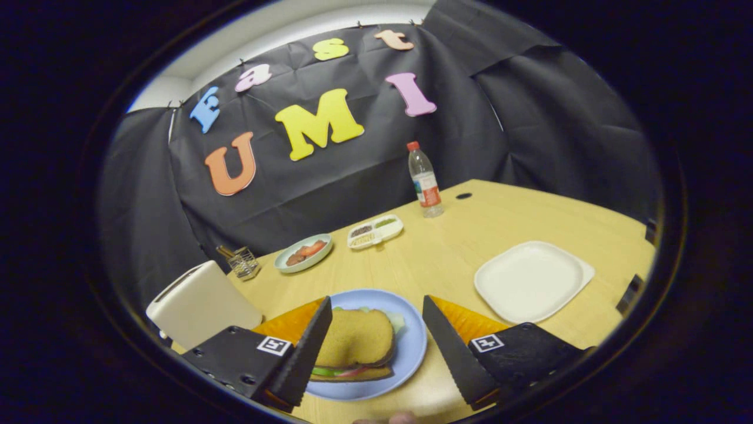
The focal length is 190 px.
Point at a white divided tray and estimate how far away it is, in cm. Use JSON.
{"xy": [375, 231], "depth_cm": 54.9}
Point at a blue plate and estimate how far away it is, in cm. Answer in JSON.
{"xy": [412, 347], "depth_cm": 14.1}
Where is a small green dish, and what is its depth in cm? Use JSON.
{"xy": [304, 253], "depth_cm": 53.5}
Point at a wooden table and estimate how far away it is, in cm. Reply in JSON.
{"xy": [447, 253], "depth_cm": 33.6}
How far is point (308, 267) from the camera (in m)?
0.46
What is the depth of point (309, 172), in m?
0.79
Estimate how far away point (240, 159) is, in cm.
69.8
